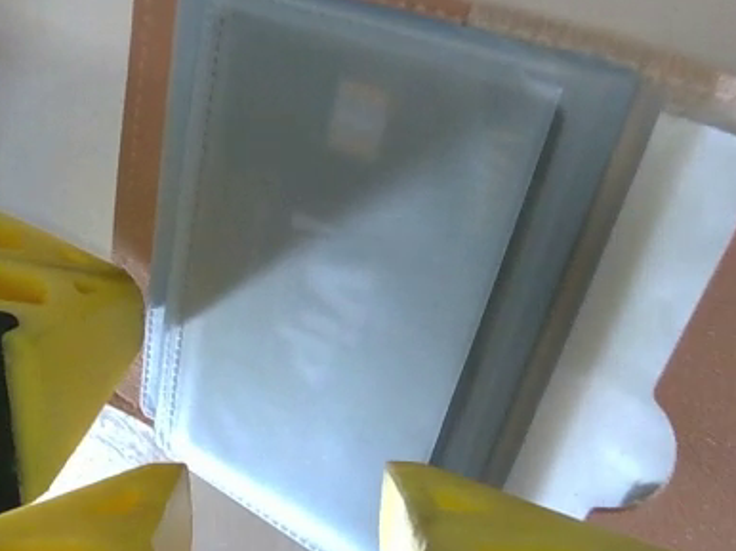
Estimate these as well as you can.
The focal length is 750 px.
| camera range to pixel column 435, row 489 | 3.3 inches |
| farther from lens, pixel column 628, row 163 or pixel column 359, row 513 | pixel column 359, row 513 |
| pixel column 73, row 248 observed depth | 5.6 inches |
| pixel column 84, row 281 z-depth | 5.3 inches |
